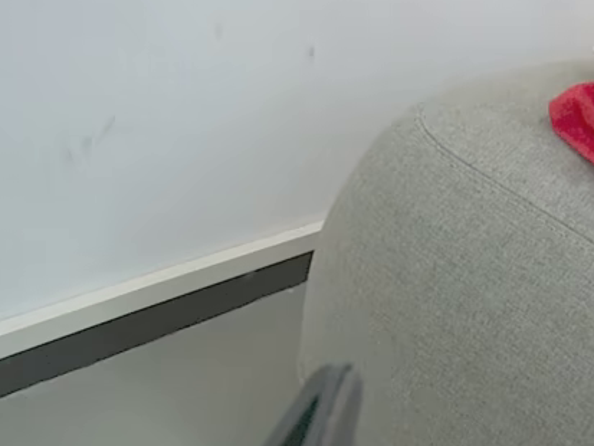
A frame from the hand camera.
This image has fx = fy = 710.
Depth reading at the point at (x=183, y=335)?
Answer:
70.2cm from the camera.
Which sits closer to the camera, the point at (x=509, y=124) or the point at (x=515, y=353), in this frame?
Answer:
The point at (x=515, y=353).
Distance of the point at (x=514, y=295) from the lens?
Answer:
Approximately 33.7cm.
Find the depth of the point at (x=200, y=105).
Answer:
Approximately 60.9cm.
